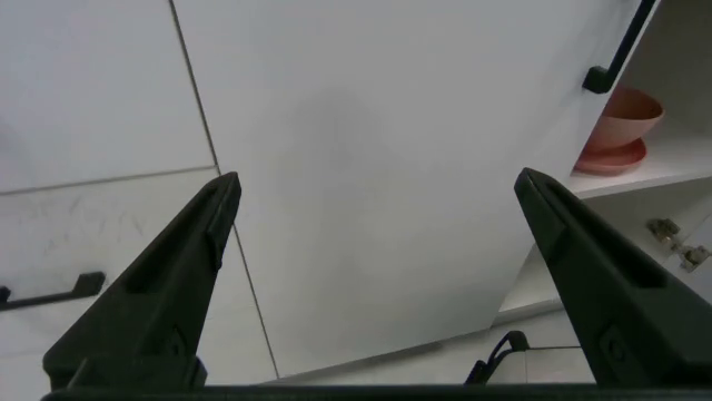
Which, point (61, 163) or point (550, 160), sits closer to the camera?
point (61, 163)

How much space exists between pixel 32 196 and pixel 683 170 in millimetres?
768

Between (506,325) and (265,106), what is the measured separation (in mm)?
702

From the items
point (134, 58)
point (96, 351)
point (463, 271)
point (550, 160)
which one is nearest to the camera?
point (96, 351)

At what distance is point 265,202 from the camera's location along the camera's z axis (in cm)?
32.6

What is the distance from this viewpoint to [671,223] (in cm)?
66.4

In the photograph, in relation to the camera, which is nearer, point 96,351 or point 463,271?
point 96,351

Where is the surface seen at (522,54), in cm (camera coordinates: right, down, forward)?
(13.4, -12.3, 28.5)

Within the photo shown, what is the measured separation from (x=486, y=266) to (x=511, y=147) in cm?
19.0

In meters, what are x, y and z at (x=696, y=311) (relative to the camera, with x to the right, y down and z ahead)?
(0.070, 0.021, 0.073)

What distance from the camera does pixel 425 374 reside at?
68.2 cm

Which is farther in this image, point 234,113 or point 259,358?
point 259,358

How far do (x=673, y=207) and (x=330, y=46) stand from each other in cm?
73.5

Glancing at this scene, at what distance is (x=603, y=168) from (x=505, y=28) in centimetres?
33.3

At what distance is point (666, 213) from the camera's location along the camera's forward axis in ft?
2.198

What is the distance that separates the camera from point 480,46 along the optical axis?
10.75 inches

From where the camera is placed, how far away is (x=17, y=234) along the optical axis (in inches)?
11.61

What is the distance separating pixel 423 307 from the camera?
51.1 cm

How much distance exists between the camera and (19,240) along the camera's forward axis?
11.78 inches

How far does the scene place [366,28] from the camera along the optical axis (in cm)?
24.7

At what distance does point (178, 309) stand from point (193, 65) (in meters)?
0.207

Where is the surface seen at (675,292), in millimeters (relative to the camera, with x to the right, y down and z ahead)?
(69, 18, 77)

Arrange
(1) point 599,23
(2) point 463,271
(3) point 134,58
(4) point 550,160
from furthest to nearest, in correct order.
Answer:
(2) point 463,271
(4) point 550,160
(1) point 599,23
(3) point 134,58
